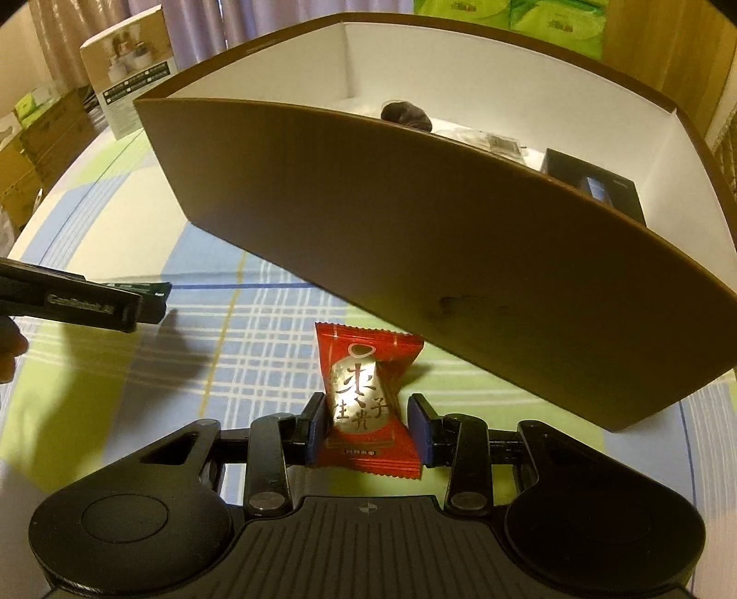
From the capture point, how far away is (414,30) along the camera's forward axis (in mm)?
236

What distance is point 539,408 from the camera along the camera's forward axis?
159mm

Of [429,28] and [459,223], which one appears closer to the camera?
[459,223]

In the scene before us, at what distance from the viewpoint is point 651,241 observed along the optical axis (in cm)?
6.8

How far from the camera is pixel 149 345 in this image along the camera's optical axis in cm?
19.1

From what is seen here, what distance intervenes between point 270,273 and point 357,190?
0.11 metres

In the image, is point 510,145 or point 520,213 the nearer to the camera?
point 520,213

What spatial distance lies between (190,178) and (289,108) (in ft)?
0.39

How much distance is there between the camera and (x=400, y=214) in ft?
0.39

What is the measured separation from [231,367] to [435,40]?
1.050 ft

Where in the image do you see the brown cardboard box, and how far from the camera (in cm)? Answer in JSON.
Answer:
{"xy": [414, 240], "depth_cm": 12.7}

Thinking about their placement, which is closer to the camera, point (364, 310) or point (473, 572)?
point (473, 572)

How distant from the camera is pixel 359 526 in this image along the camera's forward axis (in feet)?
0.17

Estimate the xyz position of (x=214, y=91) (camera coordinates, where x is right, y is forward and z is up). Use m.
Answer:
(-0.113, 0.196, 0.167)

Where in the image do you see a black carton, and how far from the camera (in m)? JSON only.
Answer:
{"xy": [594, 186], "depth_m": 0.183}

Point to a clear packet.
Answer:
(488,140)

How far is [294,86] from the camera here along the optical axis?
0.26 meters

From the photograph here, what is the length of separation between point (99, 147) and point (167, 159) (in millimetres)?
389

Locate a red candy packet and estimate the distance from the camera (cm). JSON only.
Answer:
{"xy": [365, 396], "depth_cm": 12.7}

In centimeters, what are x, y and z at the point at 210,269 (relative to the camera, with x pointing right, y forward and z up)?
(-10.9, 22.0, 3.3)

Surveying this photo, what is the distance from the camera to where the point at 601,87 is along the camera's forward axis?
0.609ft
